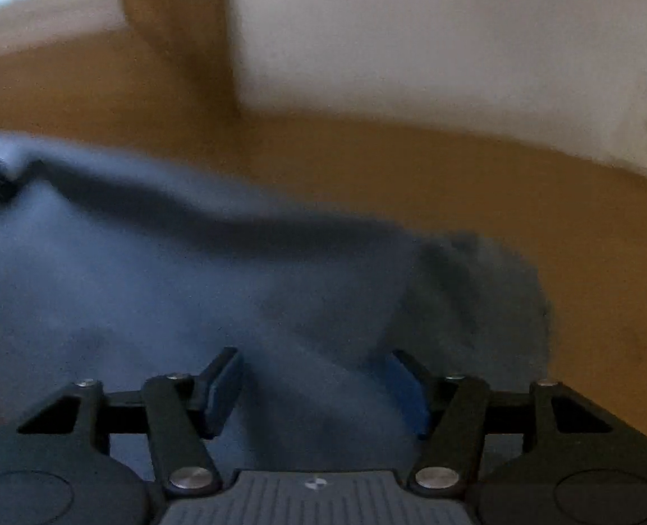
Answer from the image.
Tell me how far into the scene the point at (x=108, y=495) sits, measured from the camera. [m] 0.049m
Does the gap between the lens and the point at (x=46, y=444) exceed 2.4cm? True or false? True
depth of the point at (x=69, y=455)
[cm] 5.6cm
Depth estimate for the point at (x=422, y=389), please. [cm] 9.7cm
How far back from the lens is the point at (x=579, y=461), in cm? 5.5cm
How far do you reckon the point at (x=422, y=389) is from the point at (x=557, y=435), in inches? 1.5in
